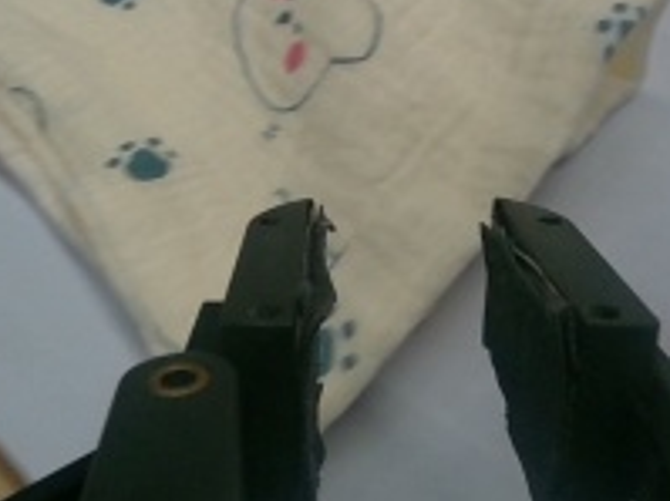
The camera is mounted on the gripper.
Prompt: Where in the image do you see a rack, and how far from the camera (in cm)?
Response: I can't answer that: there isn't a rack in the photo.

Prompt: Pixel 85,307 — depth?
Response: 17.7 cm

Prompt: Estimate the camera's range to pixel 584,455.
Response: 7.4 cm

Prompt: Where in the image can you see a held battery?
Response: I don't see any held battery in this image.

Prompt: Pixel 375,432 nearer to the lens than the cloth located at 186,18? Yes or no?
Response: yes

